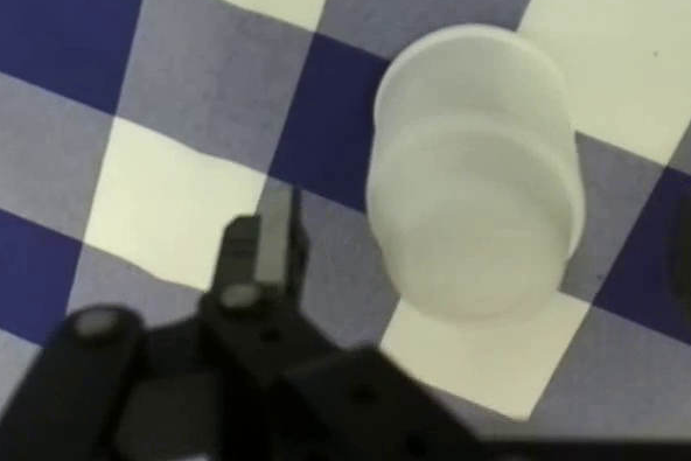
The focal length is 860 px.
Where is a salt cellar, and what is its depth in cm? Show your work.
Position in the image: (475, 181)
Edges: (367, 174), (580, 174)
Span in the image = 580 - 367 = 213 px
Actual span ~ 3.7 cm
Depth = focal length * actual span / span in the image = 860 * 3.7 / 213 = 14.9 cm
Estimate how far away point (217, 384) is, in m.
0.11
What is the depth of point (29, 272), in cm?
24.8
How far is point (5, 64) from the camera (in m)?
0.23
